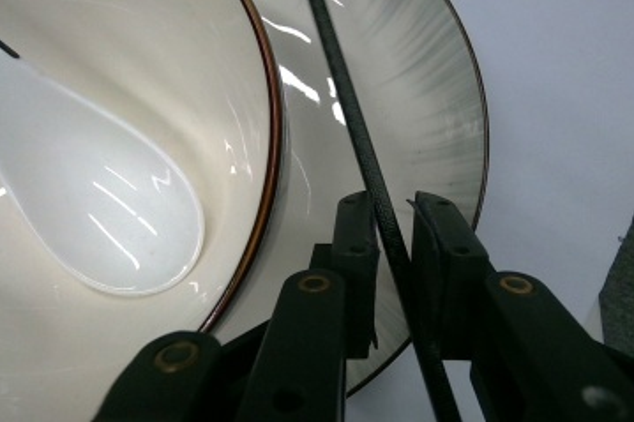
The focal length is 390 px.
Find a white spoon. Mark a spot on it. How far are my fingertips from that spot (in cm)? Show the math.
Where the fingertips would meet: pixel (390, 232), depth ≈ 11.2 cm
White spoon: pixel (99, 188), depth ≈ 10.5 cm
Ahead = object depth - fingertip depth = 10.5 - 11.2 = -0.7 cm
Right of the fingertips ≈ -8.0 cm
Down from the fingertips ≈ -1.3 cm
Total distance = √(ahead² + right² + down²) = √((-0.7)² + (-8.0)² + (-1.3)²) = 8.1 cm
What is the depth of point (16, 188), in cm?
9.9
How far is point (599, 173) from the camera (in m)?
0.148
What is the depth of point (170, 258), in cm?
11.2
